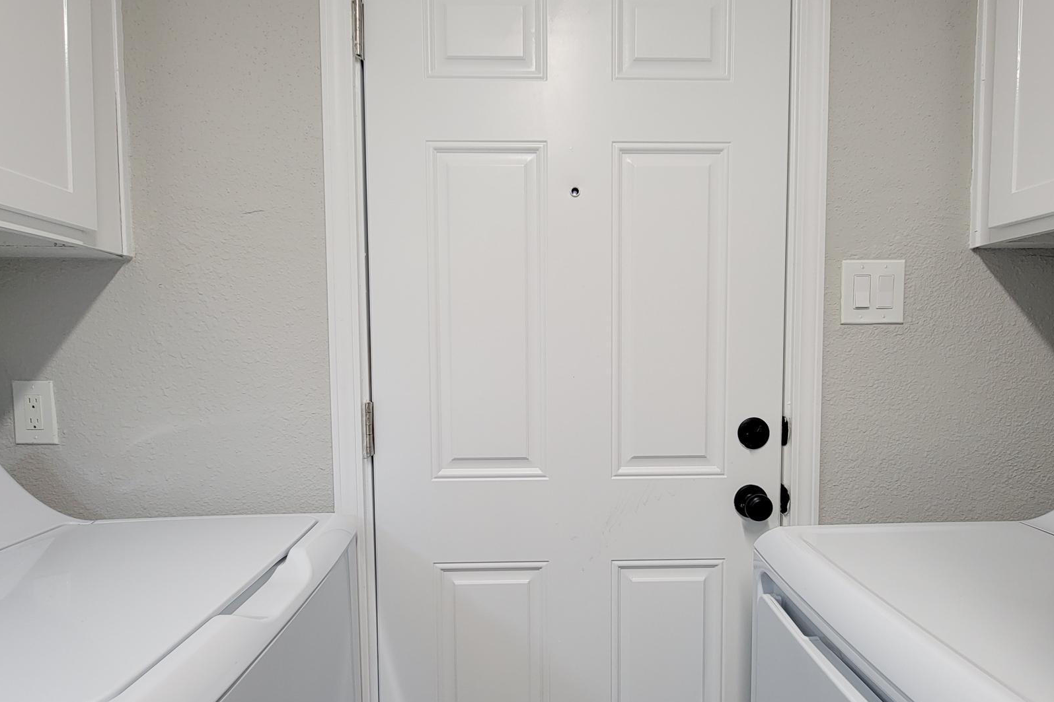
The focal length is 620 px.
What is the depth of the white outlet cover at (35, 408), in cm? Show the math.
Edge pixels: (35, 380), (35, 444)
True size ~ 12.7 cm
Size in pixels = 444 - 380 = 64 px
Depth = focal length * true size / size in pixels = 620 * 12.7 / 64 = 123.0 cm
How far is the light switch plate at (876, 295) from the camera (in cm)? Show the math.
Edge pixels: (872, 259), (872, 324)
True size ~ 13.1 cm
Size in pixels = 324 - 259 = 65 px
Depth = focal length * true size / size in pixels = 620 * 13.1 / 65 = 125.0 cm
